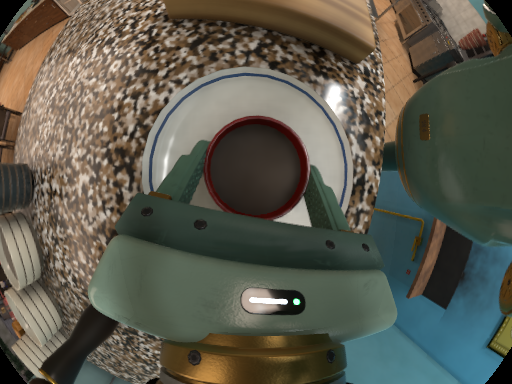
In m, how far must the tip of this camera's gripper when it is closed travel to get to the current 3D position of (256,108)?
0.065

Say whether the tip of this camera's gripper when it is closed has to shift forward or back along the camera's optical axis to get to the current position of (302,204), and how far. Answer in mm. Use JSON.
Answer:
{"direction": "forward", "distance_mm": 36}

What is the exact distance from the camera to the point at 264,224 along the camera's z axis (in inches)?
2.63

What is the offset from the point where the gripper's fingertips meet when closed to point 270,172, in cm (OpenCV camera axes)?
(1.0, 0.9, -0.3)

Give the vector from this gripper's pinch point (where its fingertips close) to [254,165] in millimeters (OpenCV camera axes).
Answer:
(-3, 4, -5)

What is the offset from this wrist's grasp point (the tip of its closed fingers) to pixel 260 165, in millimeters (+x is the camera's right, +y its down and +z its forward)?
(2, 4, -4)

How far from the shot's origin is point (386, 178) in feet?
4.609

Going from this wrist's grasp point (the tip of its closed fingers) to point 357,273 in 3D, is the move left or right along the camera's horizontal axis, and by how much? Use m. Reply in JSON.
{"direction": "right", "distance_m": 0.037}

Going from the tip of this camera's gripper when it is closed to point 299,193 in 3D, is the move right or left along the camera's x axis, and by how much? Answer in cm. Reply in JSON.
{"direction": "right", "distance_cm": 3.3}

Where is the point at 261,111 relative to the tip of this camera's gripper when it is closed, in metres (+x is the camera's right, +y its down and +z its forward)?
(0.004, -0.058, 0.024)

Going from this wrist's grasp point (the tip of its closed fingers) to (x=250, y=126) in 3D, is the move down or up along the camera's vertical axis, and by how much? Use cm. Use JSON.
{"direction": "up", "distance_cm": 2.9}

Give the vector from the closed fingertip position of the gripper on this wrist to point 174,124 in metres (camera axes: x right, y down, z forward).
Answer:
(-0.082, -0.041, 0.006)

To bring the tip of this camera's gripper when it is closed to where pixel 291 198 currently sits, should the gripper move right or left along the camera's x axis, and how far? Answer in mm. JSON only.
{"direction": "right", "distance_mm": 29}

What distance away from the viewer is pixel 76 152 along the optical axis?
0.493 feet

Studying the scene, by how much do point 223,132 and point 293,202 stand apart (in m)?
0.077

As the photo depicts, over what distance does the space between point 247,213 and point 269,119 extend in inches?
3.07

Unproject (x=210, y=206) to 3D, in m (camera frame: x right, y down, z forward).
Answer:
(-0.045, 0.014, 0.175)

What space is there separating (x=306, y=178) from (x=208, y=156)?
0.078 meters

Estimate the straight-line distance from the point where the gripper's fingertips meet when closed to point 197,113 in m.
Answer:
0.081

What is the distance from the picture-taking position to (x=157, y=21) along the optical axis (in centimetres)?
14.7
